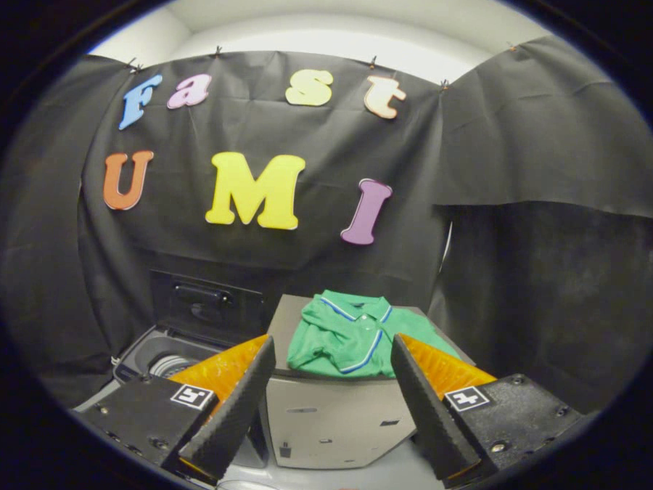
Find which of the washing machine @ x=158, y=357 and the grey box-shaped stand @ x=332, y=419 lies farther from the camera. Reply in plain English. Looks like the washing machine.
Is the point at x=238, y=286 more than 40 cm from where the picture was taken? Yes.
Is the point at x=456, y=194 located more distant from the camera compared to the green polo shirt @ x=352, y=335? Yes.
Along the camera's viewing axis, how much farther is the point at x=212, y=242 than the point at x=326, y=343? Reply in plain English. Roughly 48.5 cm farther from the camera.
Identify whichever of the point at x=525, y=266 and the point at x=265, y=207 lies farther from the camera. Reply in plain English. The point at x=265, y=207 is the farther one.
